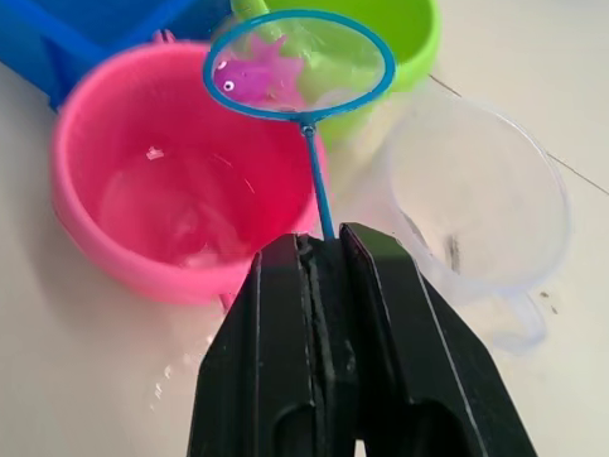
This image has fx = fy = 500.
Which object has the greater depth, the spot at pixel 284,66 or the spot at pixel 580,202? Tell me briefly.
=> The spot at pixel 580,202, by depth.
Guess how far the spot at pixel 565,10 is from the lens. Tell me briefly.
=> 18.8 inches.
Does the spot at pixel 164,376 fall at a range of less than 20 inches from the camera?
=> yes
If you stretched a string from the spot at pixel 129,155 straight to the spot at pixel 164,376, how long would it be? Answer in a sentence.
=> They're about 4.6 inches apart.
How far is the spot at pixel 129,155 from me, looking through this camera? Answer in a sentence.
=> I'd estimate 10.2 inches.
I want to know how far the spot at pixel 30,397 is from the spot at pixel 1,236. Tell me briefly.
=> 3.3 inches or so.
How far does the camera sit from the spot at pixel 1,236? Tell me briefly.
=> 9.9 inches.
